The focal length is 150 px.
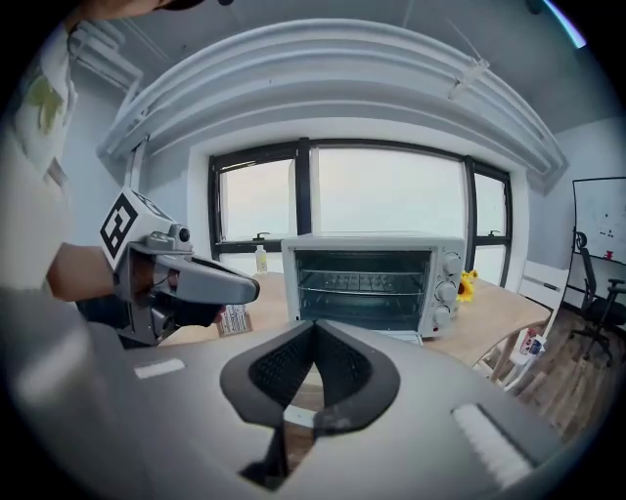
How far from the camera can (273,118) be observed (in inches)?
31.76

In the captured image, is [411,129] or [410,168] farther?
[410,168]

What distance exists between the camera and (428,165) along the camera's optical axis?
1.071 m

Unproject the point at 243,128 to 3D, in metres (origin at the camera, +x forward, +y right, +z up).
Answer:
(0.829, -0.525, 0.874)

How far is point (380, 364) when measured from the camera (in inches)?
1.86

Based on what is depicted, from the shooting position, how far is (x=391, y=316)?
401mm

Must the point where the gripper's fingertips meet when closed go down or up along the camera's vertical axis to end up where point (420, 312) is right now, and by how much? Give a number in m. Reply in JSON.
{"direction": "down", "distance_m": 0.107}

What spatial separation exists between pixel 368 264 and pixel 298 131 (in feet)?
3.739

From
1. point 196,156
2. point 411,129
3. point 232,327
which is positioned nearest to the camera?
point 232,327

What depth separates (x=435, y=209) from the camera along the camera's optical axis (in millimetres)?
1132

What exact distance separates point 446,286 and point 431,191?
1.328 meters

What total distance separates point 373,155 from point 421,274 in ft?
3.968

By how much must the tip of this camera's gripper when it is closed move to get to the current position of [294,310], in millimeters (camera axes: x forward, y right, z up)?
(268, -48, -113)

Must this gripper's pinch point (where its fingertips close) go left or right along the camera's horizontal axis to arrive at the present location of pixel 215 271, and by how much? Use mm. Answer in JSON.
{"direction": "left", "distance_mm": 82}

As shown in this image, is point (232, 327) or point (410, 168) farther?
point (410, 168)

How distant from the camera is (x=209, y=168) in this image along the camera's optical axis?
1132 mm

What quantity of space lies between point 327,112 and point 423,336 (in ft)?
4.102

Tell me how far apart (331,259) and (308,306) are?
0.185m

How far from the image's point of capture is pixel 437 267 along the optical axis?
10.20 inches

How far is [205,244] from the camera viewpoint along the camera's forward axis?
3.790 feet

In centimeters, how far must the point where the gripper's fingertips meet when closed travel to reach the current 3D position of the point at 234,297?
6.5

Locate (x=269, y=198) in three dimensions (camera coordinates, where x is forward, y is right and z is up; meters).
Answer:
(1.228, -0.404, 0.439)

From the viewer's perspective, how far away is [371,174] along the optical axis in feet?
3.737

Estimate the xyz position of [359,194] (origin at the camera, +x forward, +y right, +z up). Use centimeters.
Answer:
(117.5, 37.3, 45.4)

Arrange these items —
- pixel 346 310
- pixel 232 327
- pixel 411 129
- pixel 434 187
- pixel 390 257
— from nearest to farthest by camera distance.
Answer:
pixel 390 257 < pixel 232 327 < pixel 346 310 < pixel 411 129 < pixel 434 187

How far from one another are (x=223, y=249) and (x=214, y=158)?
0.908 metres
